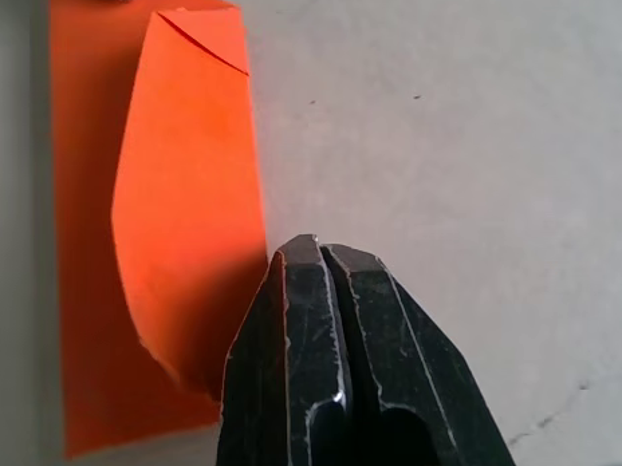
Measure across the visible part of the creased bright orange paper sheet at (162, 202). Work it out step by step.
True size ≈ 4.3 cm
Edges: (56, 207), (259, 199)
Size in the image = √((259 - 56)² + (207 - 199)²) = 203 px
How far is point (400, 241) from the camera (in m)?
0.12
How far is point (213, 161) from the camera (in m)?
0.12
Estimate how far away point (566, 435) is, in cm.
9.5
